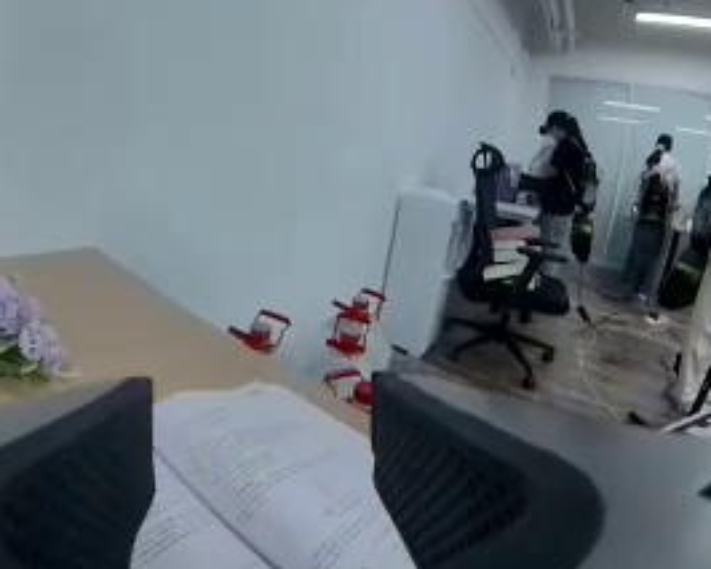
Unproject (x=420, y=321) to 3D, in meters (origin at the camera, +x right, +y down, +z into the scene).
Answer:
(0.340, 0.197, 2.178)

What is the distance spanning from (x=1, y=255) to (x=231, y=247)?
613 millimetres

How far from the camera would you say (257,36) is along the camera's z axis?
921 millimetres

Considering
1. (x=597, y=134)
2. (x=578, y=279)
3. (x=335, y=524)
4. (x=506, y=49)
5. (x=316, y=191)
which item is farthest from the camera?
(x=597, y=134)

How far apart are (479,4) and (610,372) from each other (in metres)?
2.620

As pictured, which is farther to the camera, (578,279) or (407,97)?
(578,279)

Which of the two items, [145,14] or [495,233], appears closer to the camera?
[145,14]

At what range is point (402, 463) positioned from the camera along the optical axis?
95 millimetres

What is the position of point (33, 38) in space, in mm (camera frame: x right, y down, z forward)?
(-554, -412, 468)

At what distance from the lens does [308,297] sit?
5.080 feet

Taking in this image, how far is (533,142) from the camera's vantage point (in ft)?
16.671

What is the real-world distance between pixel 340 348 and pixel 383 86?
3.668 feet

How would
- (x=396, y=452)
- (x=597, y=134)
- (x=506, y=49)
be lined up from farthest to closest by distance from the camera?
(x=597, y=134)
(x=506, y=49)
(x=396, y=452)

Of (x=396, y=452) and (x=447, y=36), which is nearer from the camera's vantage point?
(x=396, y=452)

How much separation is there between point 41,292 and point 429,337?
1912 mm

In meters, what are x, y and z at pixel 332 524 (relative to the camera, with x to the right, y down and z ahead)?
(-0.011, 0.177, 0.290)

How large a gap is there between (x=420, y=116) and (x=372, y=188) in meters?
0.594

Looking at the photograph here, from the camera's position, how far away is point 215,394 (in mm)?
400

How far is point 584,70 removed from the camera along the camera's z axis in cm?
460.8

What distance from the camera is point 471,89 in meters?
2.722

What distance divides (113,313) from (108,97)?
453 mm

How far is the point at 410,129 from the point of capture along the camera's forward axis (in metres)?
1.948

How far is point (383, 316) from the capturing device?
223.1 cm
